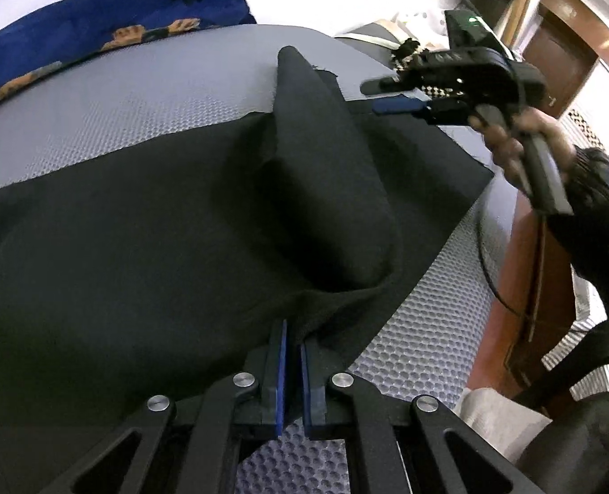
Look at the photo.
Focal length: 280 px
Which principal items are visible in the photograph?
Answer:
Black cloth, textured grey surface, handheld device, hand, gripper jaws, blue patterned fabric
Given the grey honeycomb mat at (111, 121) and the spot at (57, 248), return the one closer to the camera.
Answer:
The spot at (57, 248)
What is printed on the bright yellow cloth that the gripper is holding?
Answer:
The cloth at the gripper is black rather than bright yellow, and no print is visible on it.
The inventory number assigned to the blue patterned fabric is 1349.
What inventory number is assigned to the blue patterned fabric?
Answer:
Inventory number 1349
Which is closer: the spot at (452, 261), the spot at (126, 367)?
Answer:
The spot at (126, 367)
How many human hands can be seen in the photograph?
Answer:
One human hand can be seen.
